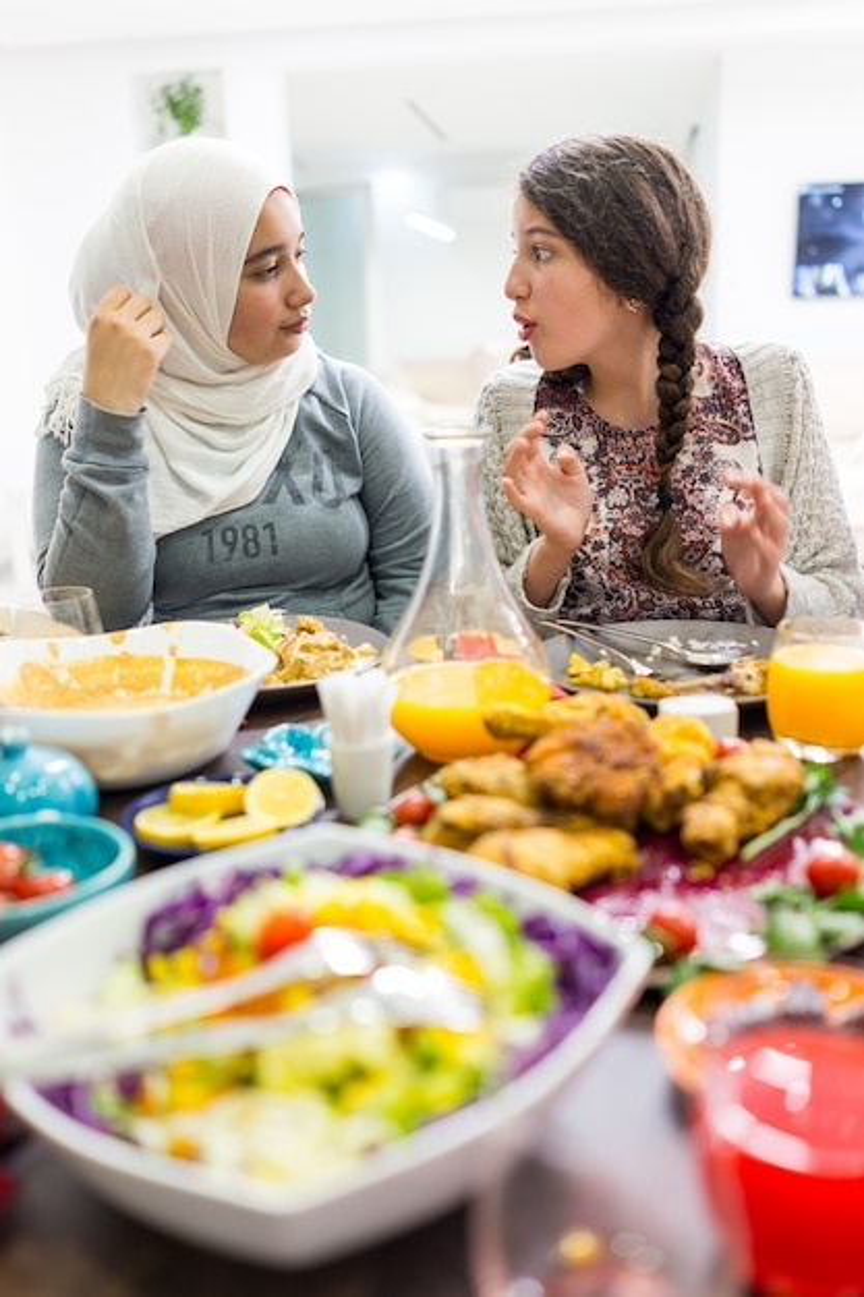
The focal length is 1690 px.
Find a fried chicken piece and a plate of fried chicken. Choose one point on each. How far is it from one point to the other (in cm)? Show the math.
Fried chicken piece: pixel (560, 854), depth ≈ 105.9 cm
Plate of fried chicken: pixel (626, 811), depth ≈ 109.6 cm
Offset across the image ≈ 5.2 cm
Depth offset = 109.6 − 105.9 = 3.7 cm
Straight-line distance = √(offset across the image² + depth offset²) = √(5.2² + 3.7²) = 6.4 cm
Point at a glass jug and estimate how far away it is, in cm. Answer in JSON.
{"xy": [461, 620], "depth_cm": 132.0}
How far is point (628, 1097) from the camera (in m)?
0.912
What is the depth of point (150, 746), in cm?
125.3
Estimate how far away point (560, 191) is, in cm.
186.5
